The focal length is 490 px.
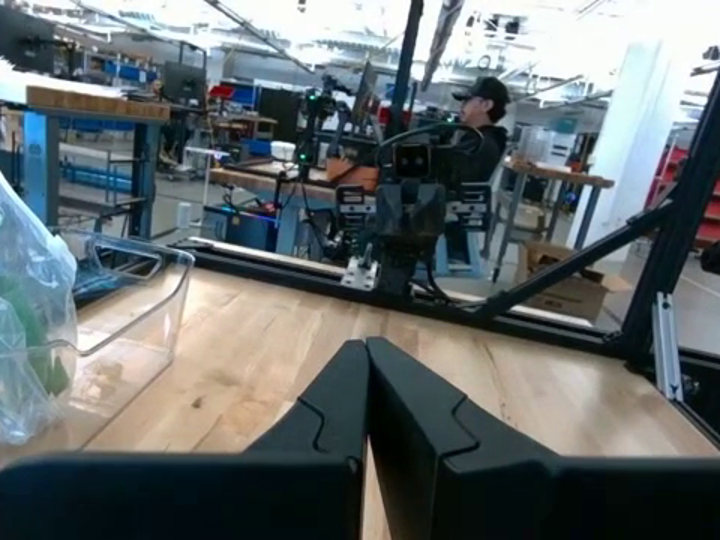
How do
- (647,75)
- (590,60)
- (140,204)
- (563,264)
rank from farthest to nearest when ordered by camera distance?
(590,60) > (647,75) > (140,204) > (563,264)

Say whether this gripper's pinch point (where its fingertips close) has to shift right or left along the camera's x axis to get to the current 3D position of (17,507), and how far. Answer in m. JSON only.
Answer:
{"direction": "left", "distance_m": 0.026}

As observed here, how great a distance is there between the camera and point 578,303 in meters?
3.753

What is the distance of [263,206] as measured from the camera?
2729mm

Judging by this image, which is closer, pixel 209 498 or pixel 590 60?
pixel 209 498

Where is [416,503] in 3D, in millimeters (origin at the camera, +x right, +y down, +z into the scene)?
(8, 35, 74)

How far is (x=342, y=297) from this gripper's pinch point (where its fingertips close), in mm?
685

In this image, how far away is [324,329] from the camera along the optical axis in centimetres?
66.7

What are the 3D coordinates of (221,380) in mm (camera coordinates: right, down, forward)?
(-144, 114, 492)

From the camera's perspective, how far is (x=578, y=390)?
2.073ft

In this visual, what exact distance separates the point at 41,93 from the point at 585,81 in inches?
206.06

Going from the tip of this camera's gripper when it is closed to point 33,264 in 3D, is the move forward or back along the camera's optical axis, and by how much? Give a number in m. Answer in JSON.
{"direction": "forward", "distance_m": 0.188}

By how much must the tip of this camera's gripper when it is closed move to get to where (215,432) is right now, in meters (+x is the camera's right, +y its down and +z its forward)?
(-0.127, 0.121, 0.299)

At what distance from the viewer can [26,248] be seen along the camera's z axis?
11.61 inches

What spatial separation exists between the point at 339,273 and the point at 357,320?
148 mm

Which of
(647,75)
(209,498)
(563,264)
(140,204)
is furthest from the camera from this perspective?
(647,75)

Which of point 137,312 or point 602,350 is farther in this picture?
point 602,350

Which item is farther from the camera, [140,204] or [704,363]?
[140,204]

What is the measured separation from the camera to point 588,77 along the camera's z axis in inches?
201.88

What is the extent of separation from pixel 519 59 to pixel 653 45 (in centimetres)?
117.1

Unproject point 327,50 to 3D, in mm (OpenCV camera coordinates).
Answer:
(-345, -2280, 5039)

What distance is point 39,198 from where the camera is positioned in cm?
134.3

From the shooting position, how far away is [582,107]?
17.150ft

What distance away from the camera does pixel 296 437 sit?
6.2 cm

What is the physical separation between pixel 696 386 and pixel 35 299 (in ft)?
2.835

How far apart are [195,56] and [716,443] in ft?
18.332

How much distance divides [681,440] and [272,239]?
7.541ft
